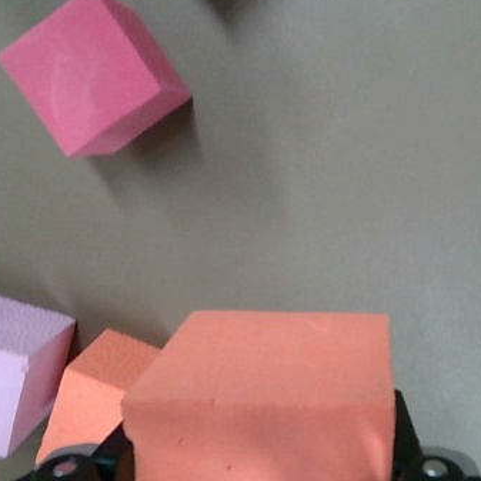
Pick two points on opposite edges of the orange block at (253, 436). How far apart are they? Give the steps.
Actual size ≈ 5.9 cm
Endpoints: (129, 436), (393, 436)
Size in pixels = 393 − 129 = 264 px
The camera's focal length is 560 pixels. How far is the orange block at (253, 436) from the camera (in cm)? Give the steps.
Distance = focal length × actual size ÷ size in pixels = 560 × 5.9 ÷ 264 = 12.5 cm
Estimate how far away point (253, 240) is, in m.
0.34
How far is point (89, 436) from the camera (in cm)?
29.9
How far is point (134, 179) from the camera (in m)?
0.33
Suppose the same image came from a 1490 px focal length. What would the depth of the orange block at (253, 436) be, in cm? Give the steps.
Distance = focal length × actual size ÷ size in pixels = 1490 × 5.9 ÷ 264 = 33.3 cm
